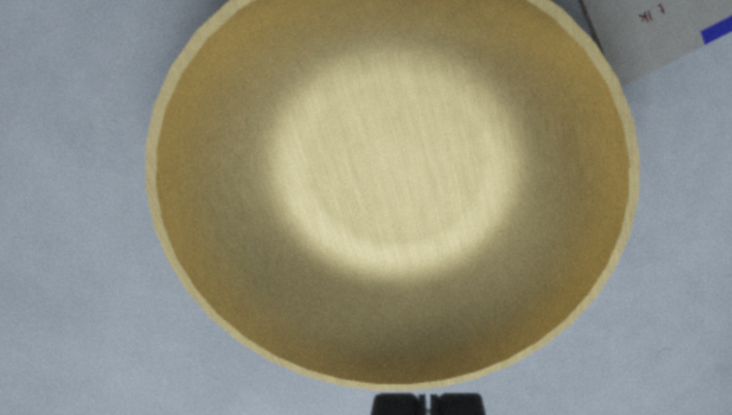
What's nearer the camera in this picture, pixel [279, 410] or pixel [497, 80]? Answer in a sentence.
Pixel [497, 80] is closer to the camera.

How far is the bowl at [391, 169] from pixel [123, 31]? (Unit: cm) Tell me briefly.
Approximately 9 centimeters.

Say the depth of pixel [150, 149]. (Unit: cm) Answer in a sentence.
It's roughly 19 centimeters from the lens.

How far apart are pixel [150, 149] and pixel [302, 156] in real space, point to point? (Unit: cm) Tell me briefly.
Estimated: 5 centimeters.

From where this photo was taken, how far away is the bowl at [391, 169]? (Unit: cm) Answer in a sentence.
The camera is 22 centimeters from the bowl at [391, 169].

So how far away from us is pixel [118, 215] in this picture? (Unit: cm) Tell me briefly.
24 centimeters or so.

Work out how far pixel [302, 156] is from the camera's viewpoint. (Unit: cm) Answer in a sentence.
I'd say 22 centimeters.

